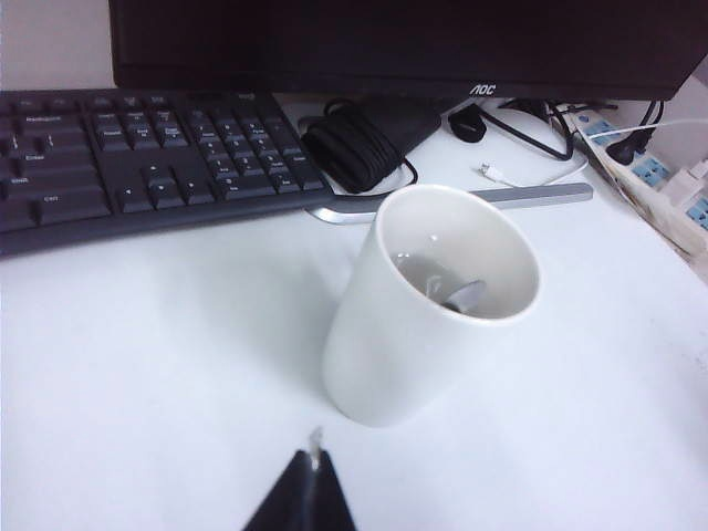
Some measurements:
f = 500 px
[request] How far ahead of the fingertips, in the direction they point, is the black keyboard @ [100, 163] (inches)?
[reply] About 9.6 inches.
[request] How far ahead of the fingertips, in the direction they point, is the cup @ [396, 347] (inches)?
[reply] About 4.4 inches.
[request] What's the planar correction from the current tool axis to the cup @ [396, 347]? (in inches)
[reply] Shift 0.9 inches right and 2.3 inches down.
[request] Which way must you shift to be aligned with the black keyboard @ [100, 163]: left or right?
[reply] For the black keyboard @ [100, 163], it's left.
